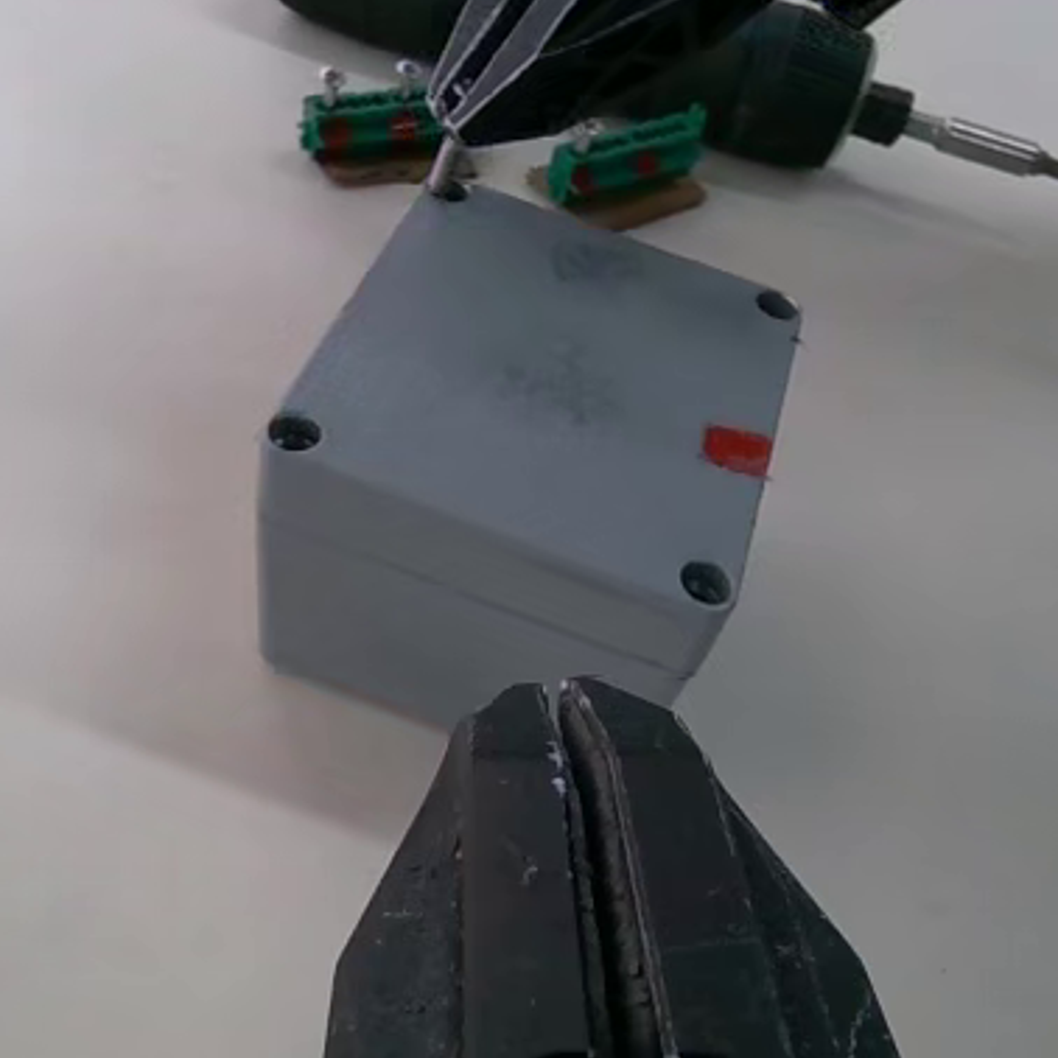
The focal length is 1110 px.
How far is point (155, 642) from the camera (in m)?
0.203
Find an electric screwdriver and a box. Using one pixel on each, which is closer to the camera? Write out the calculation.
Electric screwdriver: pixel (787, 88), depth ≈ 29.6 cm
Box: pixel (390, 583), depth ≈ 17.4 cm
Comparison: 17.4 < 29.6
Closer: box
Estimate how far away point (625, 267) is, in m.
0.198
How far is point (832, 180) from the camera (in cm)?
32.5
